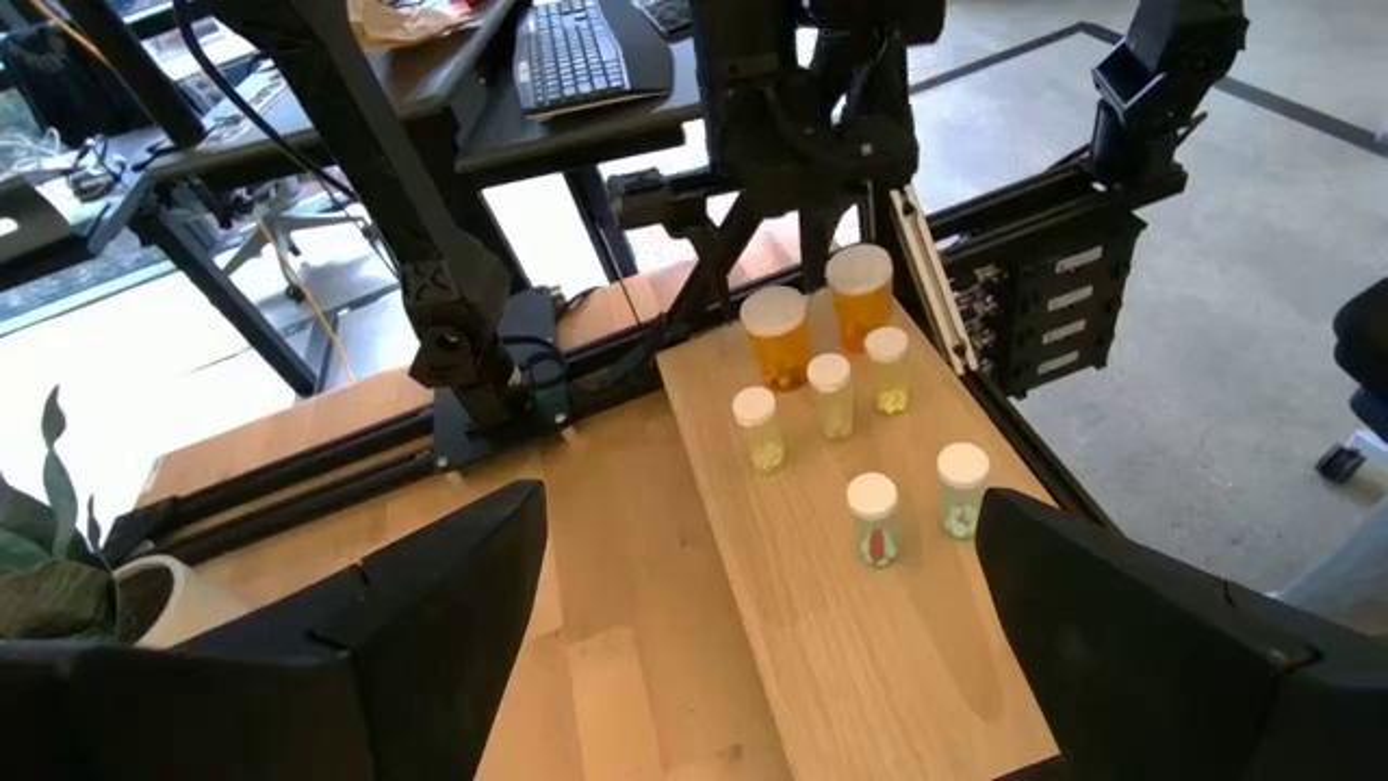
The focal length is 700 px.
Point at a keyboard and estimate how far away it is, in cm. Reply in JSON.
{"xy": [595, 61], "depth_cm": 94.2}
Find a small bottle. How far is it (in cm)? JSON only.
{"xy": [831, 372], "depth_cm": 44.1}
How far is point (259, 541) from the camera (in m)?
0.623
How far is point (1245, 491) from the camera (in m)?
1.266
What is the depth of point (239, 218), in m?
2.797
